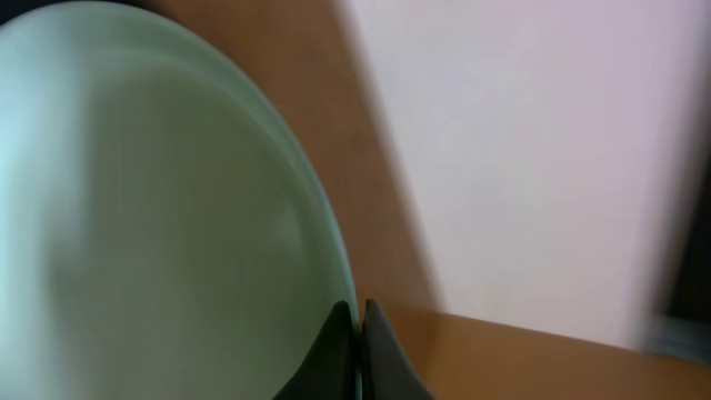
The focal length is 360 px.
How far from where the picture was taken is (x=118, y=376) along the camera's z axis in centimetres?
13.2

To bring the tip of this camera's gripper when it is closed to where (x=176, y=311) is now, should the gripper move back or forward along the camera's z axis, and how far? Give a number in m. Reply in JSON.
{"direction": "forward", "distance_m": 0.028}

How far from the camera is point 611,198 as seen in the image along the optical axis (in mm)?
487

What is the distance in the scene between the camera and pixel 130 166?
122mm

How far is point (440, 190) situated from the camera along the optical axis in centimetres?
60.6

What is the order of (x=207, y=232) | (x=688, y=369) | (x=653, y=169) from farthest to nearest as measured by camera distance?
(x=688, y=369), (x=653, y=169), (x=207, y=232)

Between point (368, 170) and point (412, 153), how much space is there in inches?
3.56

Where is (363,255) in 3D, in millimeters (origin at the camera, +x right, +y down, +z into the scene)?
(17, 83, 531)

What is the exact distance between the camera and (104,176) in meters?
0.126

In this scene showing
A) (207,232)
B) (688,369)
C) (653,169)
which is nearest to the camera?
(207,232)

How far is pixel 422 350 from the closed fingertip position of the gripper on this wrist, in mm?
728

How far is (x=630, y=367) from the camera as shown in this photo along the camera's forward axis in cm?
64.7

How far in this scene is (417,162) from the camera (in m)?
0.587

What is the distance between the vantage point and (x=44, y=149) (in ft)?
0.426

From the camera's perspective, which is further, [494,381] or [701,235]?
[494,381]

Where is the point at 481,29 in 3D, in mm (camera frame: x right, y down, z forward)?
(147, -192, 408)

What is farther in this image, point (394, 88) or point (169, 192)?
point (394, 88)

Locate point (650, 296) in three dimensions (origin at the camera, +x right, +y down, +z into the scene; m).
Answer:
(0.477, 0.156, 0.571)

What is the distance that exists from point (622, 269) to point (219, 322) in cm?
64.6

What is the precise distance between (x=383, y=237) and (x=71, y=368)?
0.475 meters

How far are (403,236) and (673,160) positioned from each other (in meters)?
0.383

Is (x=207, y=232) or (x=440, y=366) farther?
(x=440, y=366)

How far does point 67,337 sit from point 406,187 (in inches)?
21.48

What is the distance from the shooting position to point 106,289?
130mm

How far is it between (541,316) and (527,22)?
1.888 feet

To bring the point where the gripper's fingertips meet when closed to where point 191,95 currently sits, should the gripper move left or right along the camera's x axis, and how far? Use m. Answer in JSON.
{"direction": "left", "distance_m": 0.049}

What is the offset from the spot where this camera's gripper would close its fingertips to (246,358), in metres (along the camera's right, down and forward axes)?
(-0.034, 0.017, 0.022)
